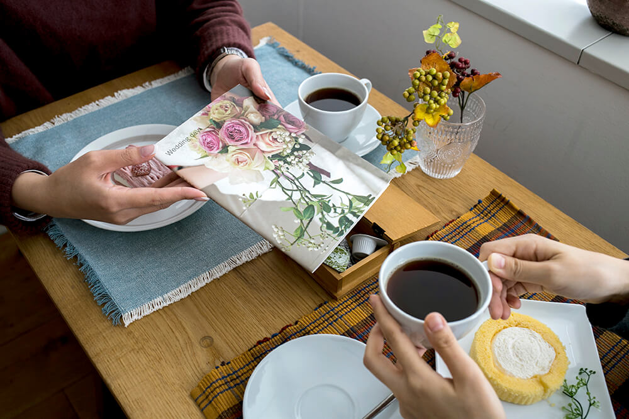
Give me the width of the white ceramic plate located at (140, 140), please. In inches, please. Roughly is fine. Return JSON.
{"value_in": 6}
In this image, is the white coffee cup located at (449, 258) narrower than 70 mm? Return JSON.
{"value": false}
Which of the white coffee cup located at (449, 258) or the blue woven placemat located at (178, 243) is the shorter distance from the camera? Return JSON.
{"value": "white coffee cup"}
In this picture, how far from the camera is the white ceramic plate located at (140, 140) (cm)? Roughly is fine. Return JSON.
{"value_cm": 83}
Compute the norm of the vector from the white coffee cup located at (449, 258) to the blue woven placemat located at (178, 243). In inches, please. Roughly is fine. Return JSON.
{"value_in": 12}
